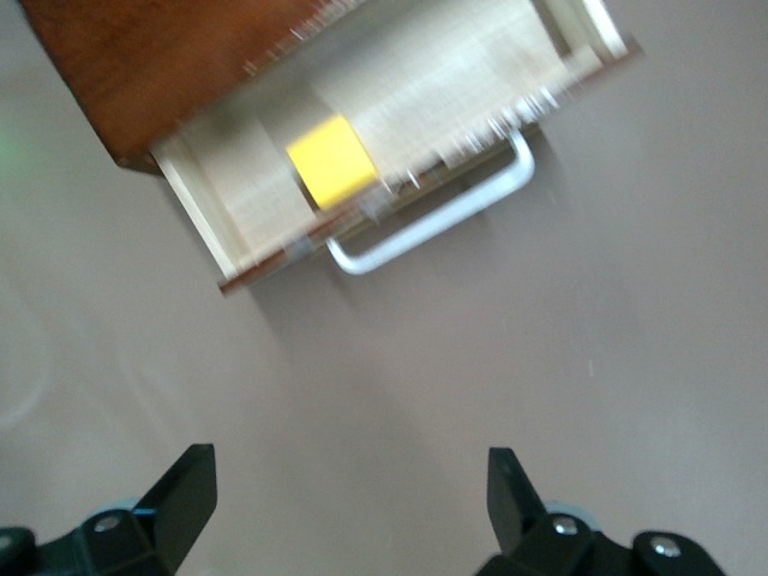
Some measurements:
Hey, how wide's the yellow block @ (331,161)? 1.9 inches
